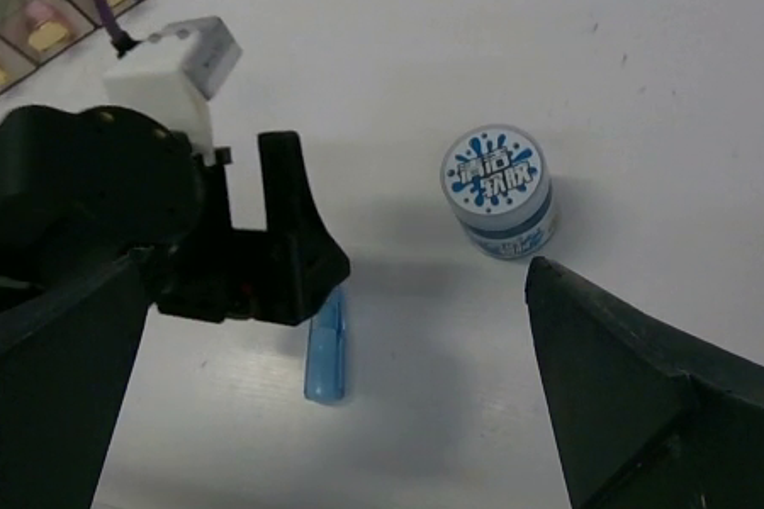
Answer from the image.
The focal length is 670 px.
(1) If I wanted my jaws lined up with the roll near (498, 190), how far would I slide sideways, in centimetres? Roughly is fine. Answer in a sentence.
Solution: In the left-right direction, the roll near (498, 190) is displaced from the claw by 9 centimetres right.
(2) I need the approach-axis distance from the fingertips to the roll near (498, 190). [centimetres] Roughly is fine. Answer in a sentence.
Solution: The forward offset of the roll near (498, 190) from the gripper's fingertips along the approach axis is 17 centimetres.
